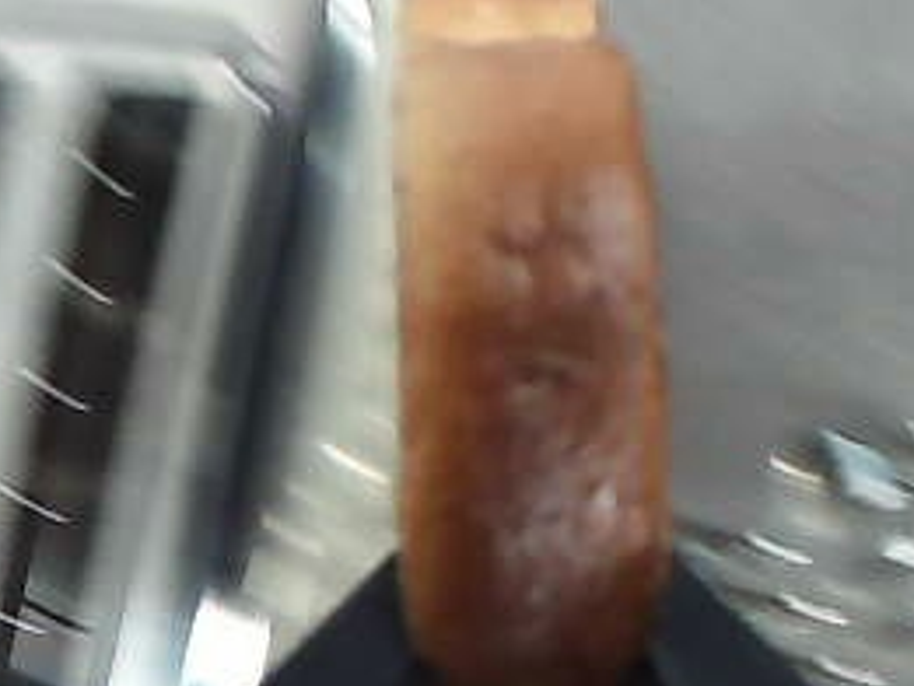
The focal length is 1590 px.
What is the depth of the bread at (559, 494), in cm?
9.7
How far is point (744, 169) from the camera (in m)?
0.489
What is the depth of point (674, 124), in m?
0.501
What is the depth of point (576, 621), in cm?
9.7
